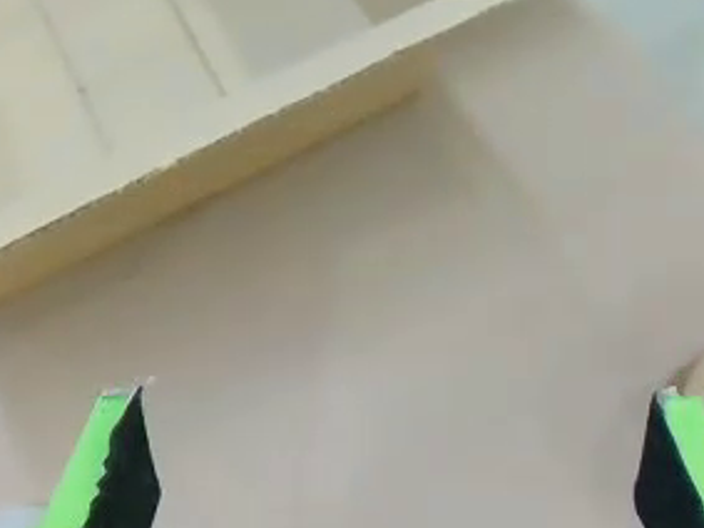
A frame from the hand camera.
The z-distance from the camera to point (187, 476) is 52.7 cm.
Between point (135, 165) and point (317, 419), the one lying at greater depth is point (317, 419).
Measured in 3D, the distance from point (160, 78) to point (202, 175) is 10.9 cm.
Point (160, 78) has a depth from the camera of 62.5 cm.
The camera sees point (279, 175) at a depth of 60.0 cm.
Point (299, 175) sits 60.1 cm from the camera.
From where the picture was taken, point (202, 175) is about 56.0 cm away.
A string stretched from point (299, 175) to point (187, 476) would measure 21.1 cm.
